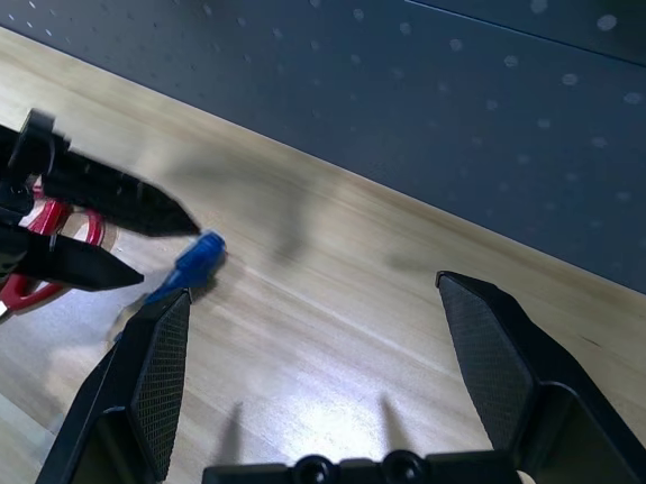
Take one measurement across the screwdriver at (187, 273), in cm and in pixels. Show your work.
True size ≈ 2.0 cm
Edge pixels: (176, 264), (203, 287)
Apparent size = √((203 − 176)² + (287 − 264)²) = 35 px
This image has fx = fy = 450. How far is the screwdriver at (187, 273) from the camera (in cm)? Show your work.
Distance from the camera = focal length × true size / apparent size = 450 × 2.0 / 35 = 25.7 cm
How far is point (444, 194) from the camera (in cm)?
25.2
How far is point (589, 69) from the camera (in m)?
0.16
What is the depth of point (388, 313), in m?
0.23
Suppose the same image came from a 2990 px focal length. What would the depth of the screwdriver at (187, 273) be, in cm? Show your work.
Distance from the camera = focal length × true size / apparent size = 2990 × 2.0 / 35 = 170.9 cm
